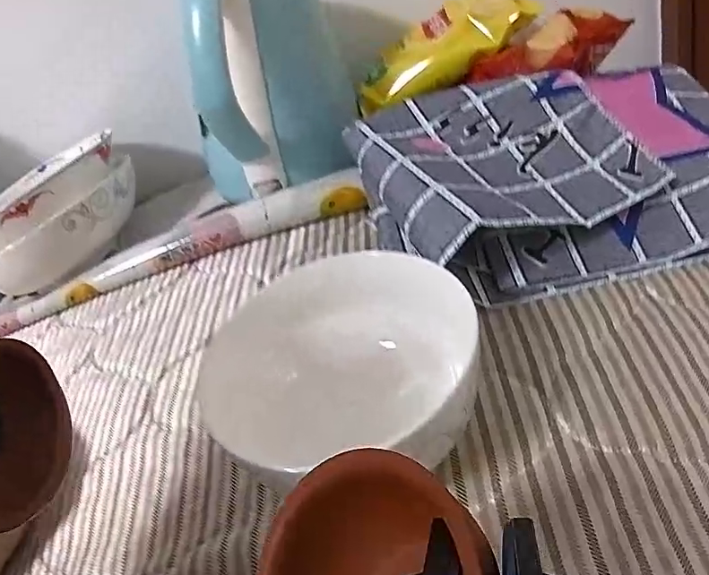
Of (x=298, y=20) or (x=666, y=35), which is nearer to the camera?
(x=298, y=20)

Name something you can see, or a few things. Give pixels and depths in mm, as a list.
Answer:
- folded checked cloth (579, 170): 331 mm
- white bowl (341, 358): 266 mm
- lighter brown bowl (355, 546): 125 mm

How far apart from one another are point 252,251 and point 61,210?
0.199m

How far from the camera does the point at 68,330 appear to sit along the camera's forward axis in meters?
0.434

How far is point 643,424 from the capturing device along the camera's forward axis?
216 mm

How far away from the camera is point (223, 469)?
0.267 m

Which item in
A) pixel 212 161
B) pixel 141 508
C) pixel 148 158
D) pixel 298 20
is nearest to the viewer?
pixel 141 508

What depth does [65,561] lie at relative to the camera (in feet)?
0.820

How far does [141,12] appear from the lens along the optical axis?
50.5cm

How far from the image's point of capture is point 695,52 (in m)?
0.490

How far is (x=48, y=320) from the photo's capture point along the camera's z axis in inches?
18.22

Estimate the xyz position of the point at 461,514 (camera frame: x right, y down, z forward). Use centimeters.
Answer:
(2.1, 4.6, 10.4)

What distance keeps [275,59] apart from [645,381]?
351 mm

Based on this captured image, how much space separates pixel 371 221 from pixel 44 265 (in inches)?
11.67

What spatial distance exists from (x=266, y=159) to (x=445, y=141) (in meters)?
0.147

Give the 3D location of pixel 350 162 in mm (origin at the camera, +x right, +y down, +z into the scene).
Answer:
(-6, -108, 472)

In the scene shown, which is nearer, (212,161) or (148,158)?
(212,161)

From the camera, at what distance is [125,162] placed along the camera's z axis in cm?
50.2
